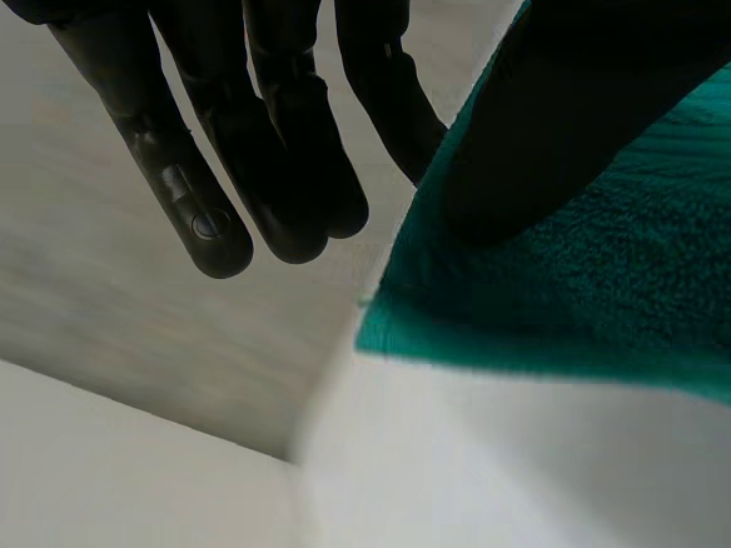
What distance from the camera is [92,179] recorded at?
52.9 centimetres

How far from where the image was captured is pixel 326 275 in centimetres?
61.9

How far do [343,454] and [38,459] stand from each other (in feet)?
0.934

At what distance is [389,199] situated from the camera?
0.625 meters

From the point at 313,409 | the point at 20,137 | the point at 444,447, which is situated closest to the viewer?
the point at 444,447

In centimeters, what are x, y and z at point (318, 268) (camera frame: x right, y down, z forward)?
(-5.9, -0.7, 61.6)

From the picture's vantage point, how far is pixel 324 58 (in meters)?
0.575

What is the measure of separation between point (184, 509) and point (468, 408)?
0.973 feet

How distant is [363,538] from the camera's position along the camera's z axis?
1.308 feet

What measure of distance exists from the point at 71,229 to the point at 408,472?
0.438m

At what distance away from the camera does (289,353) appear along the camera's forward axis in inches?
24.55

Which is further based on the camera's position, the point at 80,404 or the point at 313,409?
the point at 313,409

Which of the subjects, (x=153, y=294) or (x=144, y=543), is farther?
(x=153, y=294)

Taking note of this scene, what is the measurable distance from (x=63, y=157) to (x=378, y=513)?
0.480 m

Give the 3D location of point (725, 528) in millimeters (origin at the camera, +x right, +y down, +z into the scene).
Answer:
(133, 94, 185)

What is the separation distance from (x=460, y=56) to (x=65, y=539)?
0.648m

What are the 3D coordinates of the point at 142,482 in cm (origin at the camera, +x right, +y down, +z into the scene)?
(-21.6, 20.2, 46.9)

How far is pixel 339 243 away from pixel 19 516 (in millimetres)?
410

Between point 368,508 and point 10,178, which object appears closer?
point 368,508

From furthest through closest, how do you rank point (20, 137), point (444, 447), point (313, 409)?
point (313, 409) → point (20, 137) → point (444, 447)

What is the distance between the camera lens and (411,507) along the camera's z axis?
1.184 feet

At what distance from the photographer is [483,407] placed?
0.337 metres

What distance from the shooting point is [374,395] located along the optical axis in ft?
1.629
